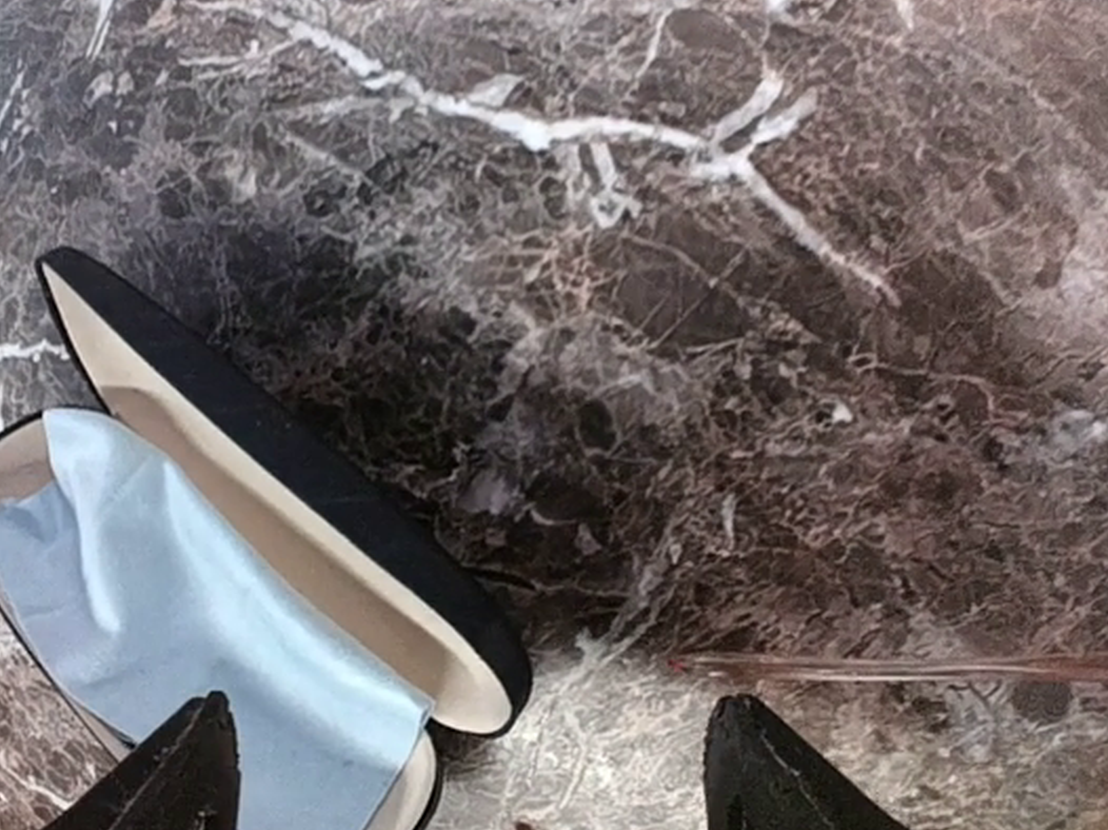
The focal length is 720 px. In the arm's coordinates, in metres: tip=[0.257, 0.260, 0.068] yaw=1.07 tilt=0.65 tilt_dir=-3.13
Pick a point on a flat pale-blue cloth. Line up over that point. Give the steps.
Flat pale-blue cloth: pixel (194, 605)
Spot straight below the gripper: (519, 692)
Gap right in the image: about -0.089 m
Gap up in the image: about 0.003 m
Image right, in the arm's axes = (cos(yaw), sin(yaw)) = (cos(1.07), sin(1.07)) = (0.480, 0.877)
Image up, in the arm's axes = (-sin(yaw), cos(yaw)) = (-0.877, 0.480)
Move = gap right * image right + gap up * image up = -0.089 * (0.480, 0.877) + 0.003 * (-0.877, 0.480) = (-0.045, -0.077) m
New position = tip + move = (0.257, 0.260) + (-0.045, -0.077) = (0.212, 0.183) m
Length of the move = sqrt((-0.045)^2 + (-0.077)^2) = 0.089 m
Already lined up (within 0.02 m)? 0.089 >= 0.02, so no
